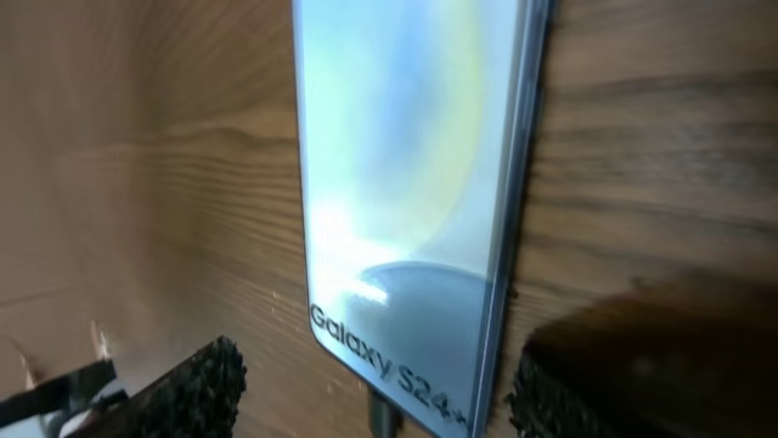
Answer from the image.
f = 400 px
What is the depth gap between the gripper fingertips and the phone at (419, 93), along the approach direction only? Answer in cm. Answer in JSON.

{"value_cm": 2.1}

